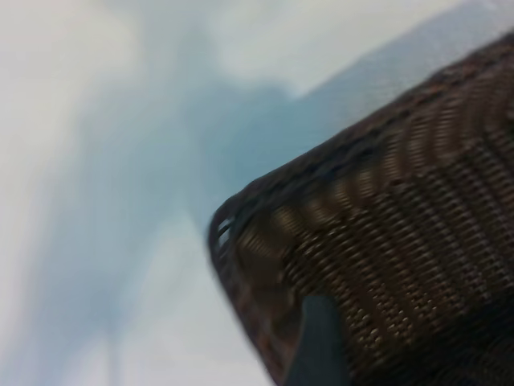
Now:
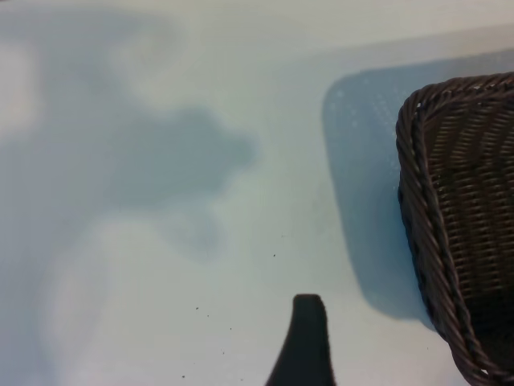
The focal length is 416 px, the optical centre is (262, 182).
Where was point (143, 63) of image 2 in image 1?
out of view
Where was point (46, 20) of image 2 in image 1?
out of view
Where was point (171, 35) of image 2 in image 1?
out of view
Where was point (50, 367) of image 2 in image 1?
[54, 259]
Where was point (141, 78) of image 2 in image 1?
out of view
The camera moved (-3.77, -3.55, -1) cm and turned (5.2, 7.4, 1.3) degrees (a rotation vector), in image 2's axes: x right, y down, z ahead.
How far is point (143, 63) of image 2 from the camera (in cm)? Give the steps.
In image 1: out of view, so can't triangulate
Estimated depth ~ 31.0 cm
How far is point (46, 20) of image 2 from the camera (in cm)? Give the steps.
In image 1: out of view, so can't triangulate
Estimated depth ~ 31.2 cm
